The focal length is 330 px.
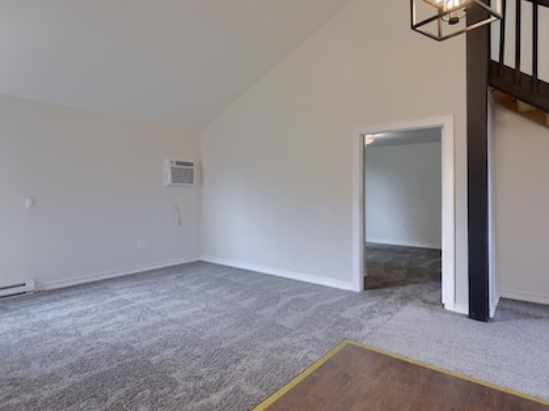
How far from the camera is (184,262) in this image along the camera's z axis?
18.5 ft

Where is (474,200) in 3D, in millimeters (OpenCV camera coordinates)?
(1844, -57, 3498)

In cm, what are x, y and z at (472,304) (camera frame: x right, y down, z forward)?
(183, 94, 357)

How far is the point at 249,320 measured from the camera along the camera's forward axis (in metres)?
3.27

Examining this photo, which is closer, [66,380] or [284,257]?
[66,380]

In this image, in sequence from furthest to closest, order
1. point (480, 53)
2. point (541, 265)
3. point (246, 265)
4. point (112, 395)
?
1. point (246, 265)
2. point (541, 265)
3. point (480, 53)
4. point (112, 395)

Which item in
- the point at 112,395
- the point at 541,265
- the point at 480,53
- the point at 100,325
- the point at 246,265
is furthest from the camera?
the point at 246,265

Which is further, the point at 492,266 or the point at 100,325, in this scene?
the point at 492,266

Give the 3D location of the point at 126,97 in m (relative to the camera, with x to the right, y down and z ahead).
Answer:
(-2.11, -1.53, 4.25)

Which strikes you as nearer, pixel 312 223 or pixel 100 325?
pixel 100 325

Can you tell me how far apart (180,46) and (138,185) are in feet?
7.23

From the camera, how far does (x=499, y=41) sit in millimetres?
3686

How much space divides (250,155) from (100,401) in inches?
157

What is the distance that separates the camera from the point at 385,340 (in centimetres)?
302

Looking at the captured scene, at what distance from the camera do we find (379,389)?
2.28 metres

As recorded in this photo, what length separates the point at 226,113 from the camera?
5504mm

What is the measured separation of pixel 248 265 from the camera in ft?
17.5

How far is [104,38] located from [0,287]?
3.11 m

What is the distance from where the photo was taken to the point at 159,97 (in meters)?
4.54

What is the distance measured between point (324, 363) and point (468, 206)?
213cm

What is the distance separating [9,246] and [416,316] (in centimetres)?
461

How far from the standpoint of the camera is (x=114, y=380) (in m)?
2.11

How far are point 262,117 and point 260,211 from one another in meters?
1.48
